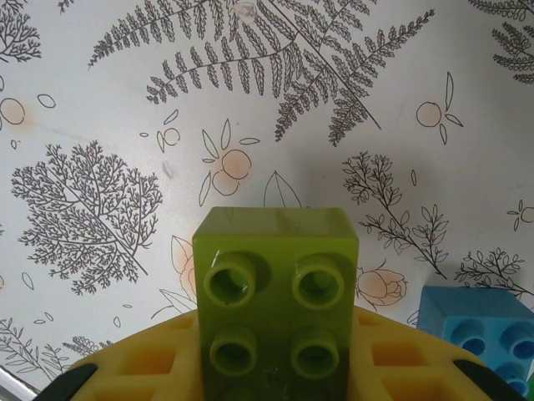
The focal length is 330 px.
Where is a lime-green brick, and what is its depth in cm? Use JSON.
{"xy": [275, 269], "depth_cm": 6.4}
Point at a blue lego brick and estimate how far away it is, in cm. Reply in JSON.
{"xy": [485, 321], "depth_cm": 10.6}
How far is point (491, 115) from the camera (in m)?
0.106
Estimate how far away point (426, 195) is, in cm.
11.5
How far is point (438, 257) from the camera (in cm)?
12.1
